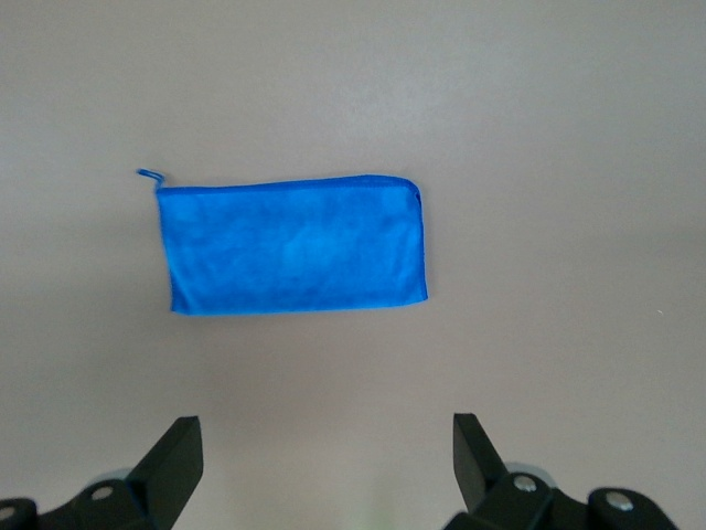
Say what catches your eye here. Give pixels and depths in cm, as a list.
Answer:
- flat towel (292,244): 48.8 cm

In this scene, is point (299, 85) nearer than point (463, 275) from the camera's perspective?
Yes

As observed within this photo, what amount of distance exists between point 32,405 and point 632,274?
0.759m

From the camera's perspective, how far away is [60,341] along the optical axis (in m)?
0.511

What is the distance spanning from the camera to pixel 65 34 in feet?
1.396

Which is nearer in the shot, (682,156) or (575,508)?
(575,508)

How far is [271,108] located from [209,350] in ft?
0.961

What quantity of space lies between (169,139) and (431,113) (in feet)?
0.926

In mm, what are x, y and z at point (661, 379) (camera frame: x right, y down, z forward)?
(398, 147, 551)

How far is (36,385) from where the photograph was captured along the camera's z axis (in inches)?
20.65

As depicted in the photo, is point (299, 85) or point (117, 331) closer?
point (299, 85)

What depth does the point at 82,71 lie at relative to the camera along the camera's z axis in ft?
1.424

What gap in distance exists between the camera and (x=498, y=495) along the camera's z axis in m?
0.101

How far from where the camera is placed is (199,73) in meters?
0.438

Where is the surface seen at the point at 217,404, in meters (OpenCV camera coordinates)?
(-0.175, 0.175, 0.540)

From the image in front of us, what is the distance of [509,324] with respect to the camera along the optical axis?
1.715 feet

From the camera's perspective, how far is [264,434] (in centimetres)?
55.3

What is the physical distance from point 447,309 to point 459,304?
1.6 centimetres
